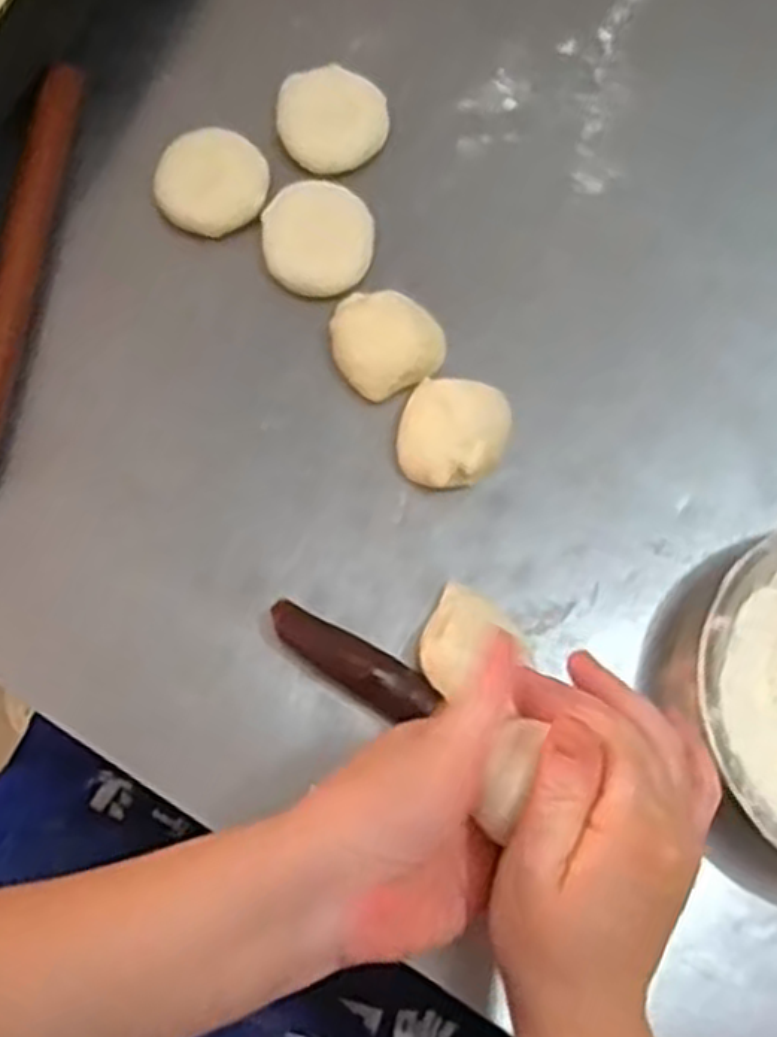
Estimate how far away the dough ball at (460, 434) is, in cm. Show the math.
Edge pixels: (395, 434), (511, 434)
Real size ≈ 6.5 cm
Size in the image = 511 - 395 = 116 px
Focal length ≈ 1040 px
Distance = focal length * real size / size in the image = 1040 * 6.5 / 116 = 58.3 cm
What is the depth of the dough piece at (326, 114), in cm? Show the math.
Edge pixels: (275, 122), (390, 122)
Real size ≈ 7.1 cm
Size in the image = 390 - 275 = 115 px
Distance = focal length * real size / size in the image = 1040 * 7.1 / 115 = 64.2 cm
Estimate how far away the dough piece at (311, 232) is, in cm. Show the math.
Edge pixels: (318, 180), (318, 299)
Real size ≈ 7.1 cm
Size in the image = 299 - 180 = 119 px
Distance = focal length * real size / size in the image = 1040 * 7.1 / 119 = 62.1 cm
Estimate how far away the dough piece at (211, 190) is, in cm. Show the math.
Edge pixels: (152, 183), (270, 183)
Real size ≈ 7.2 cm
Size in the image = 270 - 152 = 118 px
Distance = focal length * real size / size in the image = 1040 * 7.2 / 118 = 63.5 cm
